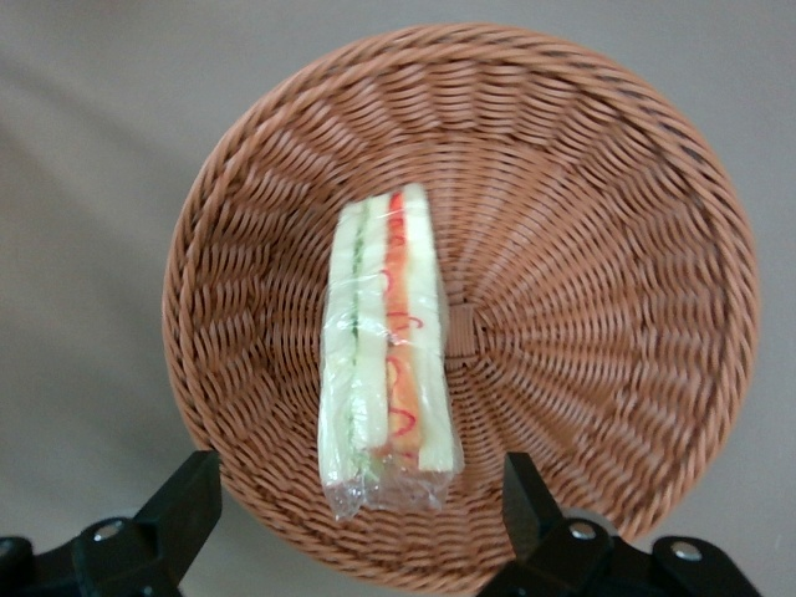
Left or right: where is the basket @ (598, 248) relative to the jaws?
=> right
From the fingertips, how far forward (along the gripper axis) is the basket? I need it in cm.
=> 11.3 cm
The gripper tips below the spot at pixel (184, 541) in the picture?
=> no
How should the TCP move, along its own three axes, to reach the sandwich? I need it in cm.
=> 0.5 cm right, 3.1 cm up, 3.9 cm forward
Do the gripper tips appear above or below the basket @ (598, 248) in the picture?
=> below
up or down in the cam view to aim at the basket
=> up
